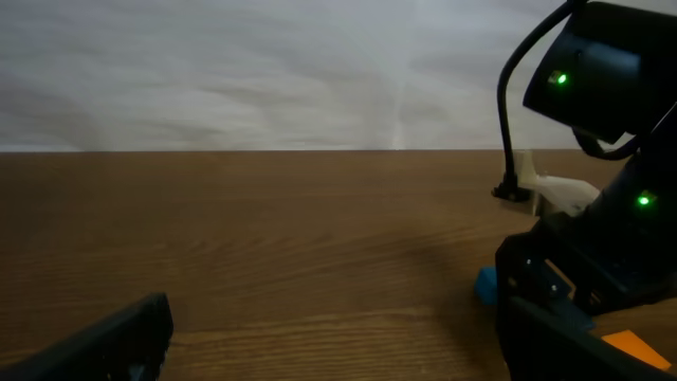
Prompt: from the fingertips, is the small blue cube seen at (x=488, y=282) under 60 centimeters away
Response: Yep.

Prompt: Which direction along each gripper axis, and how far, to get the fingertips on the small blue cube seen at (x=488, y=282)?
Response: Right: 14.2 centimeters, down: 15.6 centimeters, forward: 19.9 centimeters.

